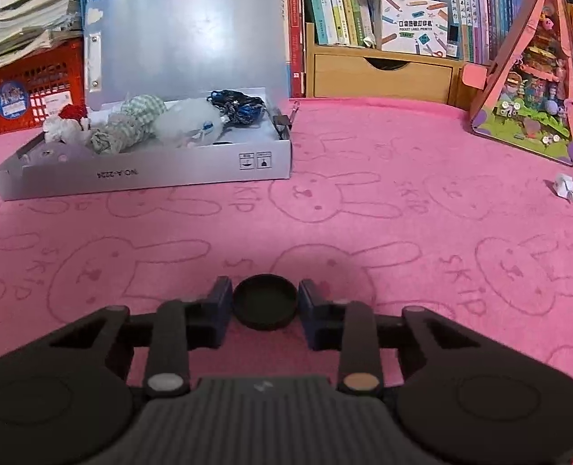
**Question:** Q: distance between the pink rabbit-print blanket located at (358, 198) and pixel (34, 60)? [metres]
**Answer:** Around 0.572 m, point to point.

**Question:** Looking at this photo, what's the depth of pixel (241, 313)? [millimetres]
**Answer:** It's 150 mm away.

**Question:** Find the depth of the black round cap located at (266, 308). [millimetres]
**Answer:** About 152 mm from the camera.

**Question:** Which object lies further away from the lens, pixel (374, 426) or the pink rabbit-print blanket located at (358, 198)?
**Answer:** The pink rabbit-print blanket located at (358, 198) is deeper.

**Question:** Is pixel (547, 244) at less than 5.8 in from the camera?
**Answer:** No

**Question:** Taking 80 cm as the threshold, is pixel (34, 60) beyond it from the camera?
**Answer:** No

